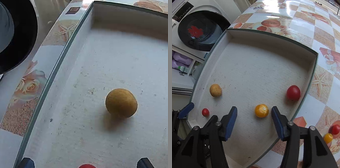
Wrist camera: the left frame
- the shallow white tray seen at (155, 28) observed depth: 0.20 metres
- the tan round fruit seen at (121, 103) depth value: 0.13 metres
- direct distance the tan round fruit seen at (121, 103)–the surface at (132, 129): 0.03 metres
